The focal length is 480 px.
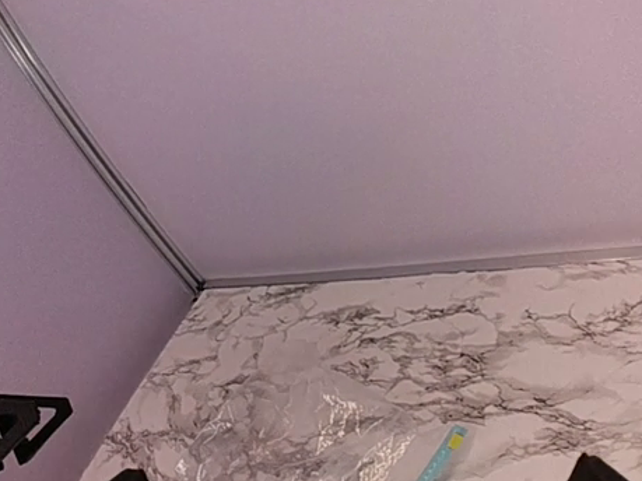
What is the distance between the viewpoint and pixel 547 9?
0.394m

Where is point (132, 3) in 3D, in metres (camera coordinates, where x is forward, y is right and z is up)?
(0.601, -0.274, 0.339)

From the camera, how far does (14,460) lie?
644 millimetres

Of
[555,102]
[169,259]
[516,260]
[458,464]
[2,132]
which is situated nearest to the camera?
[458,464]

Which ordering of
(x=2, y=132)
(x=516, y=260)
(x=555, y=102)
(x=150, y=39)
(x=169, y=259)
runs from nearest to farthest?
(x=555, y=102), (x=516, y=260), (x=150, y=39), (x=2, y=132), (x=169, y=259)

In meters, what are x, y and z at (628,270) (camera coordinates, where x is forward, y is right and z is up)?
(0.480, 0.356, -0.033)

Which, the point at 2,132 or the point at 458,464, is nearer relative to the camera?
the point at 458,464

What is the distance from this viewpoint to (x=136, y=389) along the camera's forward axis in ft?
2.633

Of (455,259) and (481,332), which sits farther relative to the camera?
(455,259)

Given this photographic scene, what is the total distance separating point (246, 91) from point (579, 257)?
1.587 feet

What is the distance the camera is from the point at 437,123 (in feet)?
1.768

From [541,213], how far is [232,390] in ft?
1.606

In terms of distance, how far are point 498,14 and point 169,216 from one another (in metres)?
0.706

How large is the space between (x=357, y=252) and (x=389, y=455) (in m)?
0.349

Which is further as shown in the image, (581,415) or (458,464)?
(458,464)

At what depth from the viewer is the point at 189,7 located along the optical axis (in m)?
0.571

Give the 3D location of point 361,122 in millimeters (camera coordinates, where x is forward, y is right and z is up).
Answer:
(584, 49, 146)

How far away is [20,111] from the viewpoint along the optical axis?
753 millimetres

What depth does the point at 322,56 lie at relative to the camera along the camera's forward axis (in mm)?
545

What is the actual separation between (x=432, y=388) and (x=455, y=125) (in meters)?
0.299

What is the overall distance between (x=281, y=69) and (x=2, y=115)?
546 millimetres

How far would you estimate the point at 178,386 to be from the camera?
747 mm

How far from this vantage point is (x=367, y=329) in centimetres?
63.6
